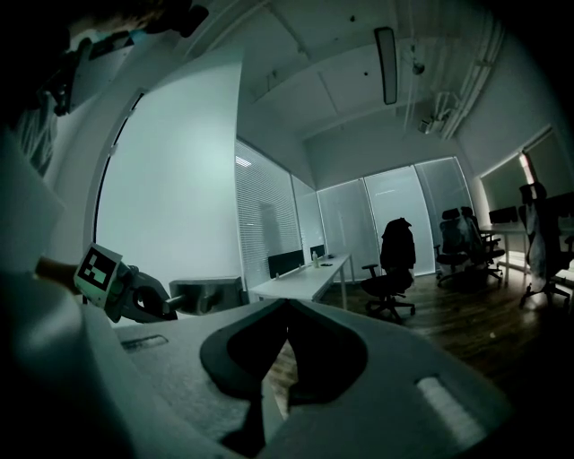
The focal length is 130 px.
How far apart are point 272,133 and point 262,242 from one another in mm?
1747

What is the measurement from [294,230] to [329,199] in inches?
58.35

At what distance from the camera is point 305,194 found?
2490mm

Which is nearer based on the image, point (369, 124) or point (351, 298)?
point (351, 298)

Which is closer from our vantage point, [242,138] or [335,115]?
[242,138]

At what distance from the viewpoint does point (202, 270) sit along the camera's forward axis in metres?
0.789

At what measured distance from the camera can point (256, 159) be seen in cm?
148.1

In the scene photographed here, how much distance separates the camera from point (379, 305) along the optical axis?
1405 mm

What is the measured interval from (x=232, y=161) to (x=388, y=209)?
2.756m

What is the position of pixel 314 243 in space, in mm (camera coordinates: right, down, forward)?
(465, 224, 2400)

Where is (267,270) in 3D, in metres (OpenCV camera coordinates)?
(-0.210, 0.397, 1.321)

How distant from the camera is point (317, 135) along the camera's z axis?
9.651 ft

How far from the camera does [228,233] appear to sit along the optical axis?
1.012 metres

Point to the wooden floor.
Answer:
(484, 328)

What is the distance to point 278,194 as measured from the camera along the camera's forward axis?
1.739 meters

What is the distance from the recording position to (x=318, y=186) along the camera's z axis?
2.962 m

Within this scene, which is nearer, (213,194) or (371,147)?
(213,194)

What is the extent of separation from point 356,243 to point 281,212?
1807mm

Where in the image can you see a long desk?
(305, 276)

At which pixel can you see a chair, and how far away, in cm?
(395, 264), 131.4 cm
